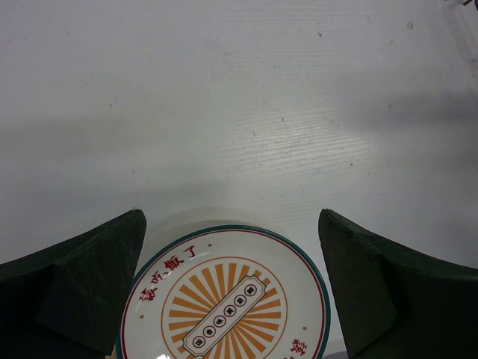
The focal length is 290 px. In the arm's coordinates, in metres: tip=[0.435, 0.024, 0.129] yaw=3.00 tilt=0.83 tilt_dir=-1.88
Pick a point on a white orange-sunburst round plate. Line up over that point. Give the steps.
White orange-sunburst round plate: pixel (231, 291)
Going straight down, the gripper lands at: (212, 192)
Error right in the picture ~ 0.017 m
Error up in the picture ~ -0.096 m
Picture right, in the arm's axes = (cos(yaw), sin(yaw)) = (cos(3.00), sin(3.00)) = (-0.990, 0.141)
Picture up, in the arm's axes = (-sin(yaw), cos(yaw)) = (-0.141, -0.990)
Move = error right * picture right + error up * picture up = 0.017 * (-0.990, 0.141) + (-0.096) * (-0.141, -0.990) = (-0.003, 0.097) m
Target = tip + move = (0.435, 0.024) + (-0.003, 0.097) = (0.432, 0.121) m
Distance to move = sqrt((-0.003)**2 + 0.097**2) = 0.097 m
Lined up to begin with (within 0.02 m)? 0.097 >= 0.02, so no
